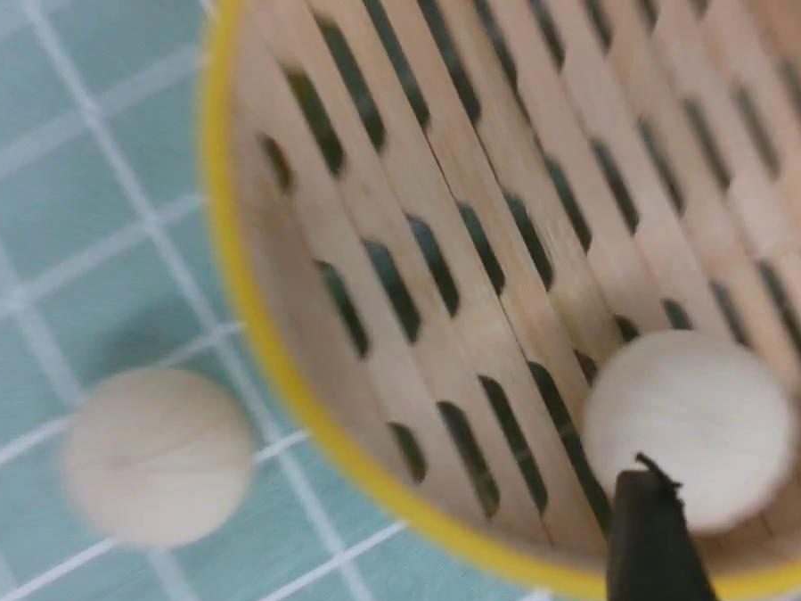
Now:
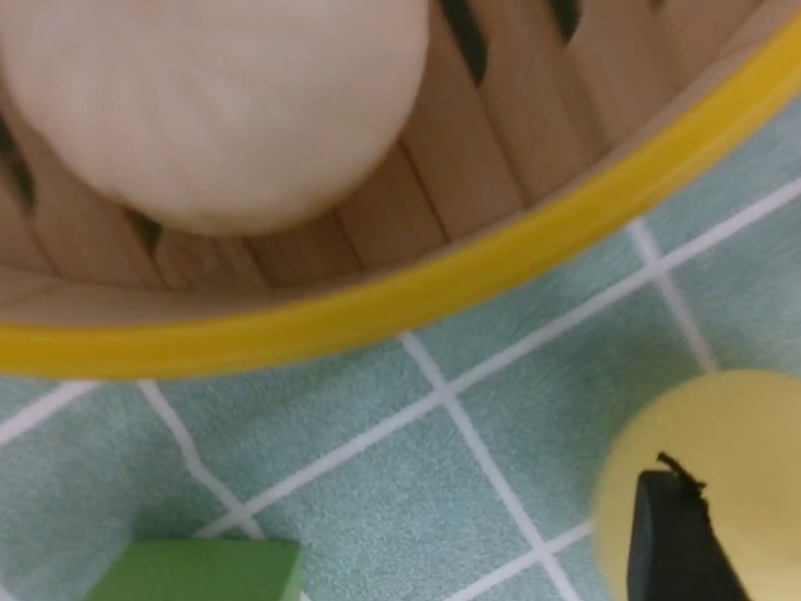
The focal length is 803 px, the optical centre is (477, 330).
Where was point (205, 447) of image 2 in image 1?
out of view
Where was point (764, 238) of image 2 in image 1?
out of view
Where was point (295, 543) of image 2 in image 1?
out of view
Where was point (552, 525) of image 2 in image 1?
out of view
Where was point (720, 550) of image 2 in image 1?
on the gripper
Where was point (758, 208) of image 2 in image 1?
out of view
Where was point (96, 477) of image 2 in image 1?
out of view
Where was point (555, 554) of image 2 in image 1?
out of view
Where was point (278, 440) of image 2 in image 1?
out of view
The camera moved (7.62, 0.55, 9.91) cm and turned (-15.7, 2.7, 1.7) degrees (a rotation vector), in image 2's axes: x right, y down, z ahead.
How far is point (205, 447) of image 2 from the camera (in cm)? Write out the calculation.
Same point in image 1: out of view, so can't triangulate
Estimated depth ≈ 16.3 cm
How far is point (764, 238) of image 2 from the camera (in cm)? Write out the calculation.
Same point in image 1: out of view, so can't triangulate
Estimated depth ≈ 15.6 cm
